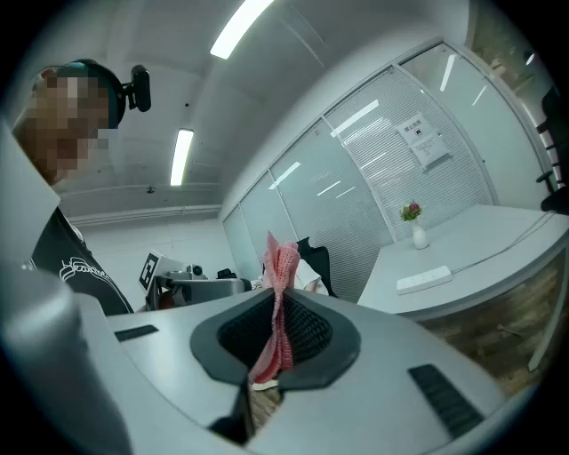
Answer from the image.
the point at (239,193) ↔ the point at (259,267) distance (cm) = 169
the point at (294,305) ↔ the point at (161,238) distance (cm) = 420
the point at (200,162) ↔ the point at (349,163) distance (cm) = 338
